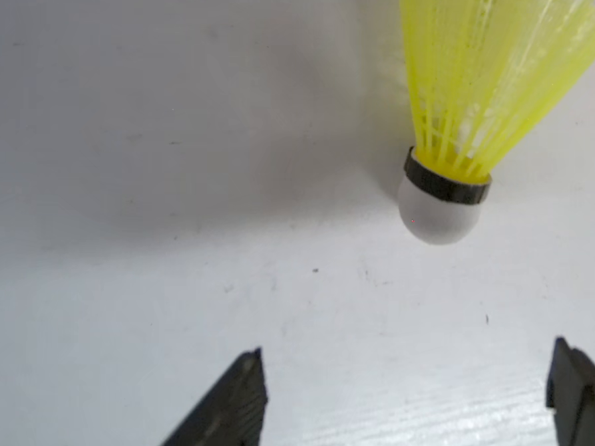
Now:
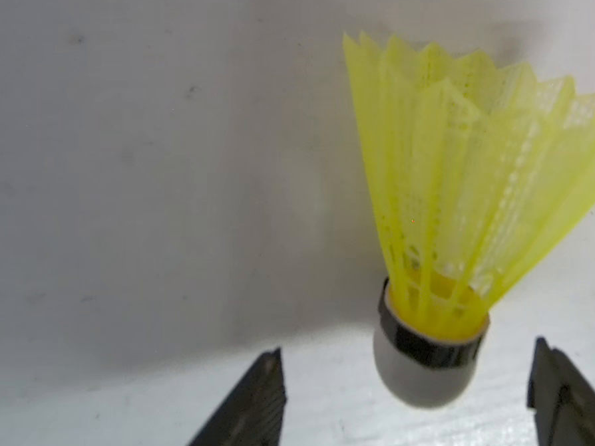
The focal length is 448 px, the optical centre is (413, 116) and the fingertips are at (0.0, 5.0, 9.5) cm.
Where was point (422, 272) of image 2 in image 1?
[445, 121]
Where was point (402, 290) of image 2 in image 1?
[428, 139]
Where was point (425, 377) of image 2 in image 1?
[442, 211]
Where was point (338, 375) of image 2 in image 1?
[367, 230]
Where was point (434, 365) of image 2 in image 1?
[450, 201]
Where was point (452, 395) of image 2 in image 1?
[461, 230]
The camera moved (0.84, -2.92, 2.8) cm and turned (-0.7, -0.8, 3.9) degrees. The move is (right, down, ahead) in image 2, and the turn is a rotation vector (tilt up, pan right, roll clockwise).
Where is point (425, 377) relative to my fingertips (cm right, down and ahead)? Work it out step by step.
In image 1: (442, 211)
Lens distortion: small
Corrected for the turn = (442, 211) rotated by (0.7, 0.8, -3.9) degrees = (454, 203)
Parallax in y = 203 - 377 = -174 px
Pixels from centre = 203 - 116 = 87 px
Depth = (focal length × move down - pixels from centre × move ahead) / parallax = (448 × (-2.92) - 87 × 2.8) / (-174) = (-1308.16 - 243.6) / (-174) = -1551.76 / (-174) = 8.9 cm
Right of the camera ≈ 0.2 cm
Down from the camera ≈ 4.9 cm
Offset = (right, down, depth) - fingertips = (0.2, 4.9, 8.9) - (0.0, 5.0, 9.5) = (0.2, -0.1, -0.6) cm
Between the fingers? yes
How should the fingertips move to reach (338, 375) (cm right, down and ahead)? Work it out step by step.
In image 1: (367, 230)
Lens distortion: small
Corrected for the turn = (367, 230) rotated by (0.7, 0.8, -3.9) degrees = (381, 227)
Parallax in y = 227 - 375 = -148 px
Pixels from centre = 227 - 116 = 111 px
Depth = (focal length × move down - pixels from centre × move ahead) / parallax = (448 × (-2.92) - 111 × 2.8) / (-148) = (-1308.16 - 310.8) / (-148) = -1618.96 / (-148) = 10.9 cm
Right of the camera ≈ -1.8 cm
Down from the camera ≈ 5.9 cm
Offset = (right, down, depth) - fingertips = (-1.8, 5.9, 10.9) - (0.0, 5.0, 9.5) = (-1.8, 0.9, 1.4) cm
Between the fingers? maybe
